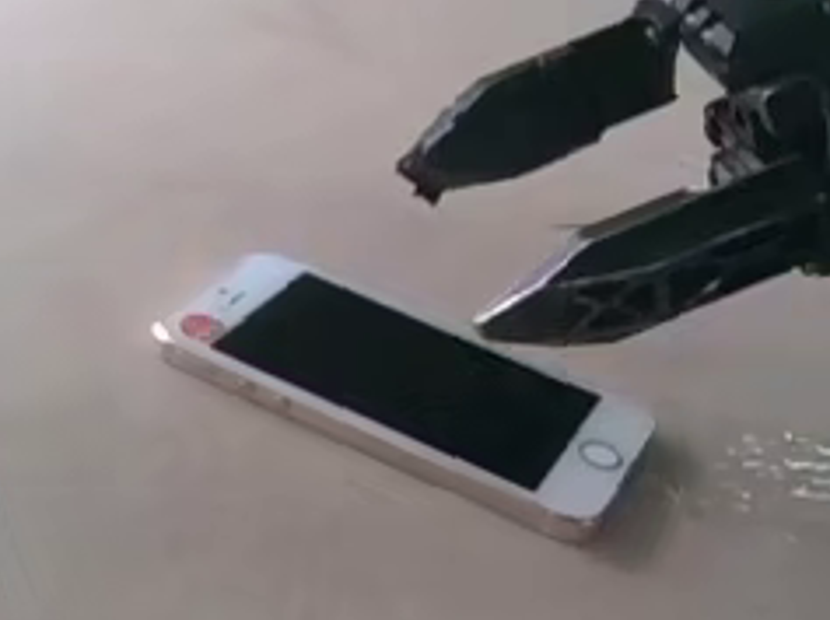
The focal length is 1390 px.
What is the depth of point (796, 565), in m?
0.314
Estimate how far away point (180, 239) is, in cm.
38.2
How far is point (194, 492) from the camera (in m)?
0.300
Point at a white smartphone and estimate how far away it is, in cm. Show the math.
Pixel: (425, 397)
Opposite edges: (199, 296), (622, 483)
Apparent size = sqrt((622 - 199)^2 + (483 - 296)^2) = 462 px
Real size ≈ 11.6 cm
Distance from the camera = focal length * real size / apparent size = 1390 * 11.6 / 462 = 34.9 cm
